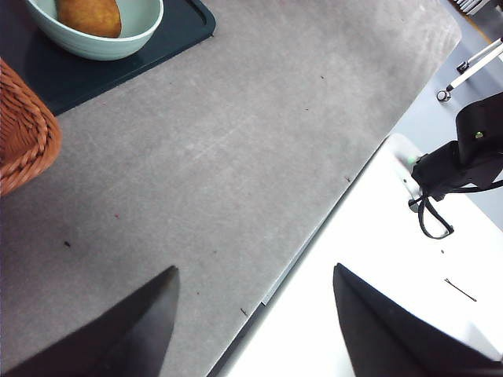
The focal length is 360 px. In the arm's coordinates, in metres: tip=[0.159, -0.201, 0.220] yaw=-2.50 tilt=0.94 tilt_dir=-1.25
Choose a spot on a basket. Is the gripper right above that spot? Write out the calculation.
Basket: pixel (30, 133)
Spot straight below the gripper: (159, 343)
Offset right in the image ≈ -0.116 m
Offset up in the image ≈ 0.123 m
Image right, in the arm's axes = (cos(yaw), sin(yaw)) = (cos(-2.50), sin(-2.50)) = (-0.801, -0.598)
Image up, in the arm's axes = (-sin(yaw), cos(yaw)) = (0.598, -0.801)
Move = offset right × image right + offset up × image up = -0.116 × (-0.801, -0.598) + 0.123 × (0.598, -0.801) = (0.166, -0.029) m
New position = tip + move = (0.159, -0.201) + (0.166, -0.029) = (0.325, -0.230) m
Distance to move = √(0.166² + (-0.029)²) = 0.169 m
Lined up (within 0.02 m)? 0.169 ≥ 0.02, so no
